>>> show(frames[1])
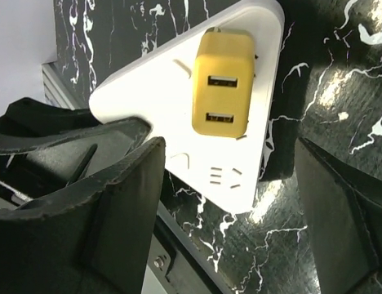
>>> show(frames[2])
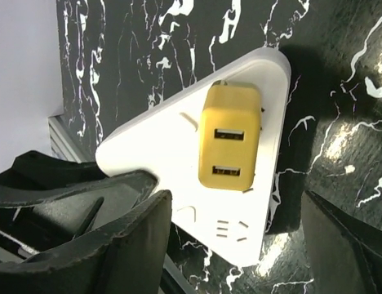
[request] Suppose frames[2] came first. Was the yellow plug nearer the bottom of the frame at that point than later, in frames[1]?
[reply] yes
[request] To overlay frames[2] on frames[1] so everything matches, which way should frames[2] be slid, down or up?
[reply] up
